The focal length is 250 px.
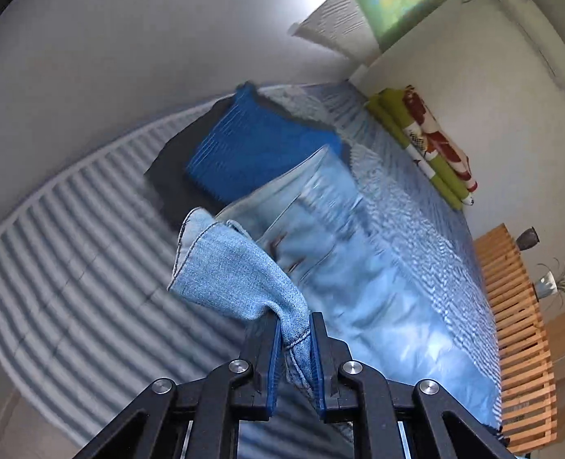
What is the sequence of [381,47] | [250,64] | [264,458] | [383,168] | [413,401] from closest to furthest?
[413,401], [264,458], [250,64], [383,168], [381,47]

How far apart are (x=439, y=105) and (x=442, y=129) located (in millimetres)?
198

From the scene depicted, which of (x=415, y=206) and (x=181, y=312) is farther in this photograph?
(x=415, y=206)

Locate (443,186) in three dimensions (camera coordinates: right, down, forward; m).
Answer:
(1.017, -0.292, 1.375)

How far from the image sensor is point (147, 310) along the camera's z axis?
0.192 m

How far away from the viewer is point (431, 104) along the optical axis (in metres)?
1.519

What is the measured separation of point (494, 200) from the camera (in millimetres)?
1571

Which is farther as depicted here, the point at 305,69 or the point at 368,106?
the point at 368,106

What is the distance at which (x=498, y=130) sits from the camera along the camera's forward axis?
132.5 cm

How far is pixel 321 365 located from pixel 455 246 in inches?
44.68

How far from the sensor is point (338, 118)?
800 mm

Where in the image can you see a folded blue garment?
(253, 152)

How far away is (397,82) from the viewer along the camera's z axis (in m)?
1.558

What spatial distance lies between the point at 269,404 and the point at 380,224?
1.635 feet

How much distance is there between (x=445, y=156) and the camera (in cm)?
130.9

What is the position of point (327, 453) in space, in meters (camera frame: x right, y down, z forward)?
(0.045, 0.236, 0.188)

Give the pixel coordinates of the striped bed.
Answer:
(69, 258)

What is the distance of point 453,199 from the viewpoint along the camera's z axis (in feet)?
4.532

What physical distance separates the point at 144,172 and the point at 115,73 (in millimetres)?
165
